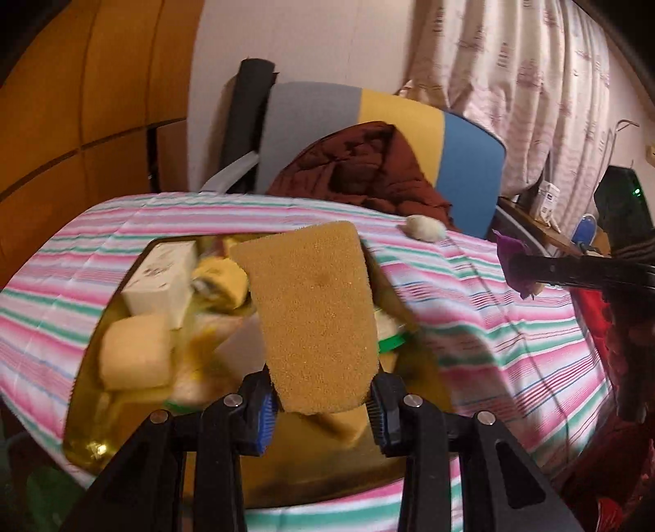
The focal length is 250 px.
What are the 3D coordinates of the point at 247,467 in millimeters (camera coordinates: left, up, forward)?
(53, -128, 138)

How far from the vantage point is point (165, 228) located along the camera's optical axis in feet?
1.220

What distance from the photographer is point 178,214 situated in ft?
1.357

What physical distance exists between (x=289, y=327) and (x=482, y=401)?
22.6cm

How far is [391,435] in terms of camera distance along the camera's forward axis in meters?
0.066

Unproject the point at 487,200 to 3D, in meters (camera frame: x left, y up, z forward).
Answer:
(-0.788, 0.403, 0.957)

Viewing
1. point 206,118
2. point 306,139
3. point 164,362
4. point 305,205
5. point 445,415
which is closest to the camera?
point 445,415

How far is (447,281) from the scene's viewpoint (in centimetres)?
35.4

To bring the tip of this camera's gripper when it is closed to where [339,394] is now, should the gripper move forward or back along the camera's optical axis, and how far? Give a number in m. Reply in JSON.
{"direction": "back", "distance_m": 0.044}

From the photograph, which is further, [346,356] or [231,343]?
[231,343]

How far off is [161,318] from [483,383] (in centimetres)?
32.0

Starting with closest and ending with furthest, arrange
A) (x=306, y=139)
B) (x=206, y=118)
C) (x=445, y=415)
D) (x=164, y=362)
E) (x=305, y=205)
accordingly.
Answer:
(x=445, y=415)
(x=164, y=362)
(x=305, y=205)
(x=306, y=139)
(x=206, y=118)

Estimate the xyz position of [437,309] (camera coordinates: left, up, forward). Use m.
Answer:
(-0.148, -0.030, 0.297)

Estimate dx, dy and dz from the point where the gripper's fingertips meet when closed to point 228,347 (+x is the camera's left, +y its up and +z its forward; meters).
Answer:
(0.068, -0.011, 0.041)

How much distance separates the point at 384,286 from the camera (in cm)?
25.1

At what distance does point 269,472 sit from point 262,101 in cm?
119.3

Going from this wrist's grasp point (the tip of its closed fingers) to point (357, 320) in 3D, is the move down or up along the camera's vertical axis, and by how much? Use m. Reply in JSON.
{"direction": "up", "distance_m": 0.022}

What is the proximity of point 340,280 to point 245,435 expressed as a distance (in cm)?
6.4

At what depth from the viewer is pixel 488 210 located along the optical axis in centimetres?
97.8

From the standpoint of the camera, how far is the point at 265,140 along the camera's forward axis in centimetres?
87.2

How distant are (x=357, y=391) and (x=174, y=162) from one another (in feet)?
4.471

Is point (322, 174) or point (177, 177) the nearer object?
point (322, 174)

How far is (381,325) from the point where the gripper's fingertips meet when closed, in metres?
0.091

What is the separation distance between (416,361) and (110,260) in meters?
0.426

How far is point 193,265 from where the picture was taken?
10.30 inches

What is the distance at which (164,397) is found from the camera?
16.3cm

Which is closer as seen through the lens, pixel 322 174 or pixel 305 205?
pixel 305 205
